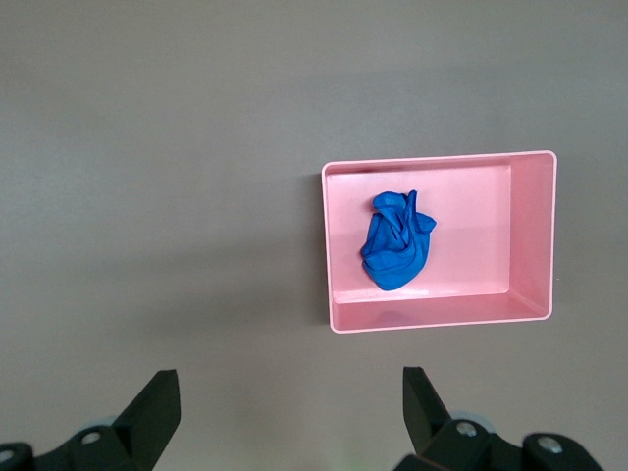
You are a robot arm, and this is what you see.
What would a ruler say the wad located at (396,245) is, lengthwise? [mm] I'd say 160 mm.
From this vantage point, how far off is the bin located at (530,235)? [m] Roughly 0.581 m from the viewpoint.
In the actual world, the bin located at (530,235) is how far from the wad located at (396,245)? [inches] roughly 8.1 in
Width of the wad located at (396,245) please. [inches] Best guess: 3.9 in.
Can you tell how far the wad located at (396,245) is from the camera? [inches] The camera is 22.9 in from the wad located at (396,245).
